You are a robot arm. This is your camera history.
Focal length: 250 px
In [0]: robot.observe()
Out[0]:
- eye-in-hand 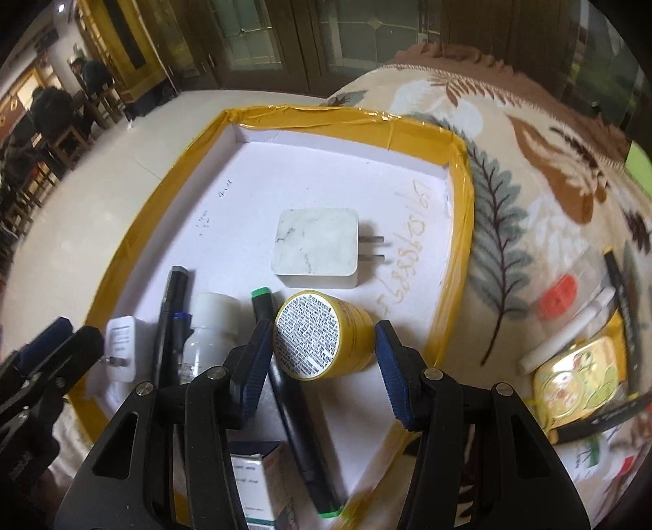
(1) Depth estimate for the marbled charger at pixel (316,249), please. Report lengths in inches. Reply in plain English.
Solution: Along the camera's viewing axis, the marbled charger at pixel (316,249) is 5.6 in out.
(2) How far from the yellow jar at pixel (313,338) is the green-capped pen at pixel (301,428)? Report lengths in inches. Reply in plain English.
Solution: distance from the green-capped pen at pixel (301,428) to the yellow jar at pixel (313,338) is roughly 2.2 in
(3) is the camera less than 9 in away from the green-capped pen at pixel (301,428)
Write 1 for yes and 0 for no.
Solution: 1
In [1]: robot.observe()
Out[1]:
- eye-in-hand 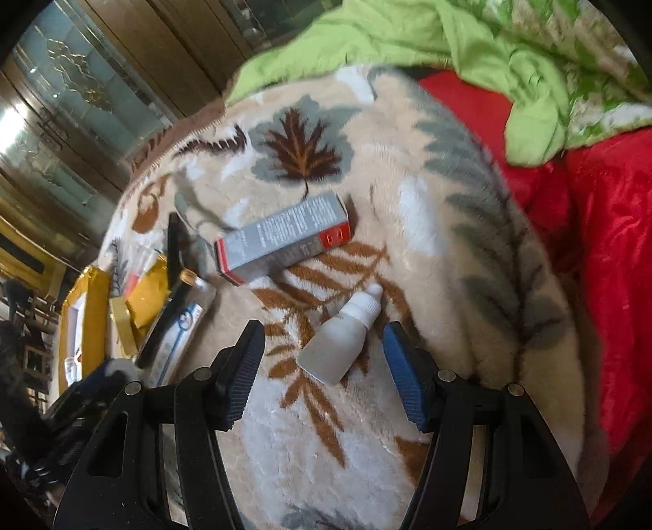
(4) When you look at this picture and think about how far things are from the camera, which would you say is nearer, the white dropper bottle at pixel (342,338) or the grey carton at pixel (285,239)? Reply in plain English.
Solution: The white dropper bottle at pixel (342,338) and the grey carton at pixel (285,239) differ in depth, and the closer of them is the white dropper bottle.
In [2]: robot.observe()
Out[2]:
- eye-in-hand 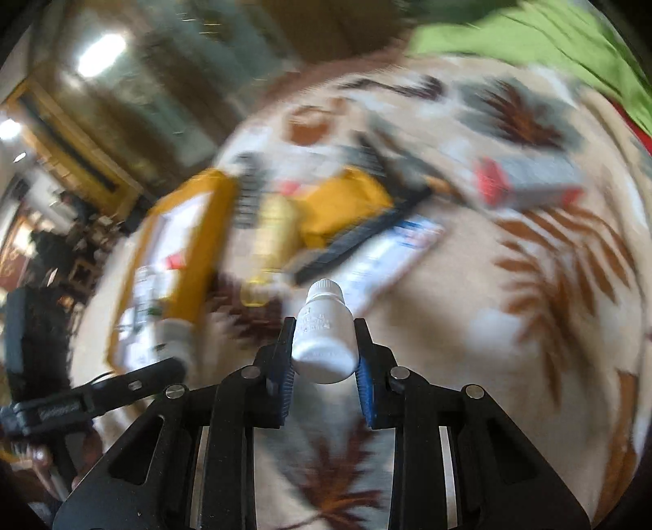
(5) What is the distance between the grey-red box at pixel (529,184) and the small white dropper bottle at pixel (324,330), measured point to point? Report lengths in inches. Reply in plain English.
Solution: The straight-line distance between the grey-red box at pixel (529,184) and the small white dropper bottle at pixel (324,330) is 6.2 in.
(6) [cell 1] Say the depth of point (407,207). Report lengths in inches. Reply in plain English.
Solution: The z-distance from the camera to point (407,207) is 4.8 in.
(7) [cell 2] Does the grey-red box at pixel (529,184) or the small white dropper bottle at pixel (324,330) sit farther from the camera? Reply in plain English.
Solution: Of the grey-red box at pixel (529,184) and the small white dropper bottle at pixel (324,330), the one farther from the camera is the grey-red box.
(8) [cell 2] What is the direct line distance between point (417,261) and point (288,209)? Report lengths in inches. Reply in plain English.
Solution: From point (417,261) to point (288,209) it is 4.3 in.
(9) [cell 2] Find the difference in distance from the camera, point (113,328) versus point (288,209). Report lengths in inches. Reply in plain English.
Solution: The depth gap between point (288,209) and the farther point (113,328) is 4.3 in.
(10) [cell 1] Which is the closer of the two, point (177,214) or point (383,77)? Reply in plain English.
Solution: Of point (177,214) and point (383,77), the shallower in depth is point (383,77).
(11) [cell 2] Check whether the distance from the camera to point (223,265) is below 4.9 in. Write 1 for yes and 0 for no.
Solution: 0
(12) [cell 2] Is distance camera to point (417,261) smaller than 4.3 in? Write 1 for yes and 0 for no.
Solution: 0
